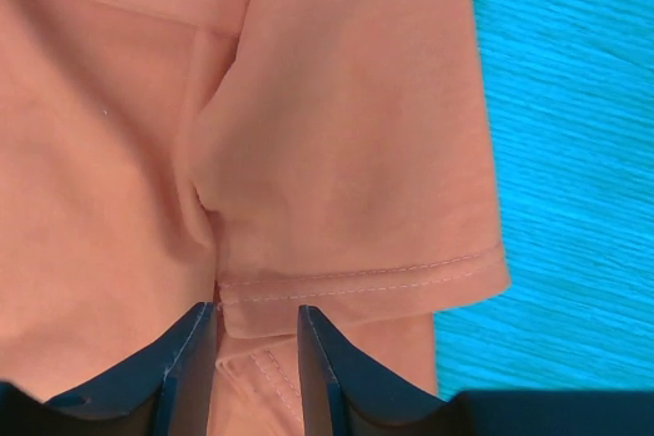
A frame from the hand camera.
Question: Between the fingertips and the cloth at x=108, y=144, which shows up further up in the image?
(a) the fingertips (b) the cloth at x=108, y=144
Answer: (b)

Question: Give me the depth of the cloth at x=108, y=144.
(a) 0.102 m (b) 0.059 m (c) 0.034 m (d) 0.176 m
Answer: (d)

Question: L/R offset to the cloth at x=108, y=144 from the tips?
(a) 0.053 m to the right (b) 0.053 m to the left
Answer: (b)

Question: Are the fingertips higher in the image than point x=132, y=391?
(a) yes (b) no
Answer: (a)

